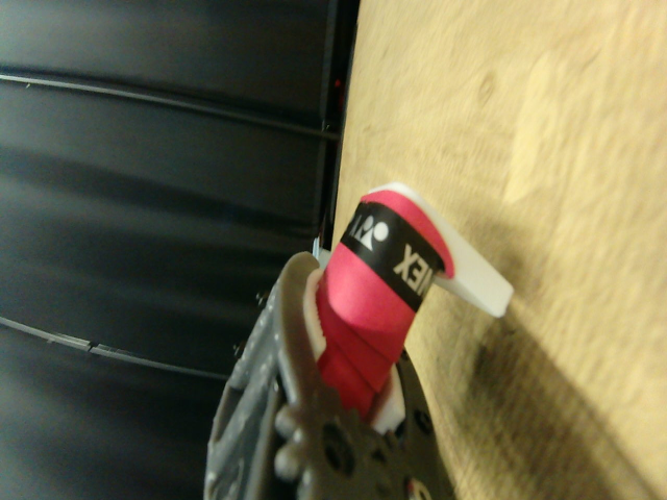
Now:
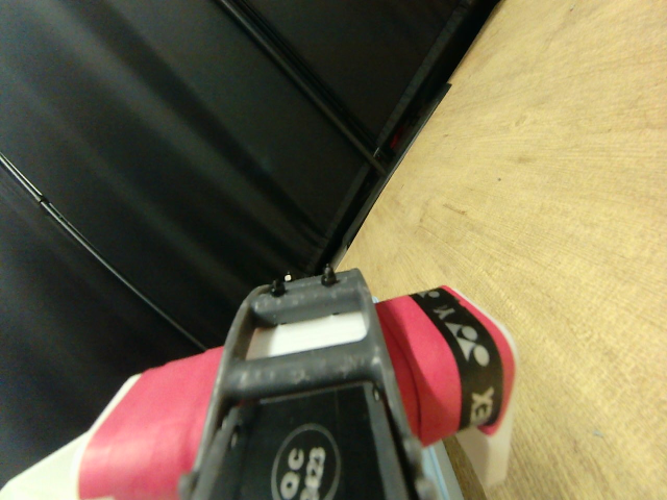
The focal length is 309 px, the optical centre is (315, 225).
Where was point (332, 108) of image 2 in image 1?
[268, 105]
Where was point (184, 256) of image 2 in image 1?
[201, 292]
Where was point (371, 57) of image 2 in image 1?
[281, 45]
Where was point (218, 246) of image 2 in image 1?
[225, 270]
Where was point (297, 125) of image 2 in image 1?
[245, 134]
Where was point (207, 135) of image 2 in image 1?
[174, 179]
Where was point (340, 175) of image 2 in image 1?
[302, 160]
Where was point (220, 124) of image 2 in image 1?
[180, 165]
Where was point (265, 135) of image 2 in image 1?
[222, 157]
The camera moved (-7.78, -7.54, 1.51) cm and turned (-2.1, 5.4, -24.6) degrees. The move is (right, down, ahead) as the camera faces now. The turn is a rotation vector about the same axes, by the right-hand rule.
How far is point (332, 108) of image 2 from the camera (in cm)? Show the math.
Match in image 1: (268, 105)
Lens distortion: small
With the camera's turn undone = (268, 105) rotated by (2.1, -5.4, 24.6) degrees = (296, 75)
Disparity in x = 296 - 332 = -36 px
Pixels from centre = 296 - 315 = -19 px
Depth = (focal length × move right - pixels from centre × move ahead) / disparity = (309 × (-7.78) - (-19) × 1.51) / (-36) = (-2404.02 - (-28.69)) / (-36) = -2375.33 / (-36) = 66.0 cm
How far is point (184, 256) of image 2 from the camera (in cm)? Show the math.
Match in image 1: (201, 292)
Lens distortion: small
With the camera's turn undone = (201, 292) rotated by (2.1, -5.4, 24.6) degrees = (152, 221)
Disparity in y = 221 - 256 = -35 px
Pixels from centre = 221 - 225 = -4 px
Depth = (focal length × move down - pixels from centre × move ahead) / disparity = (309 × (-7.54) - (-4) × 1.51) / (-35) = (-2329.86 - (-6.04)) / (-35) = -2323.82 / (-35) = 66.4 cm
